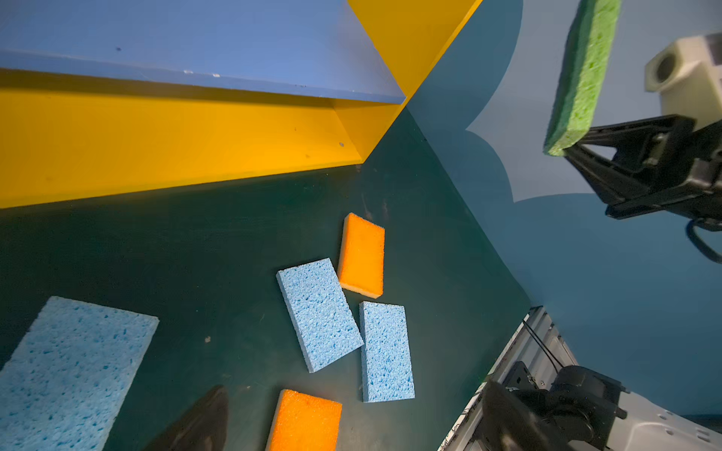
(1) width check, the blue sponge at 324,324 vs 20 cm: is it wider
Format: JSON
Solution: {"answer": false}
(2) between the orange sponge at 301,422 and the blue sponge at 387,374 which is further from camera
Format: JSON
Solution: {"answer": "blue sponge"}
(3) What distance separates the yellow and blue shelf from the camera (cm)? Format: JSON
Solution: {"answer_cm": 28.7}
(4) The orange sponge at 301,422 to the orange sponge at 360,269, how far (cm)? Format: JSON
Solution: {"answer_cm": 18.7}
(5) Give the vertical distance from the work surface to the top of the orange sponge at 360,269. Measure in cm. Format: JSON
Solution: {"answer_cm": 2.1}
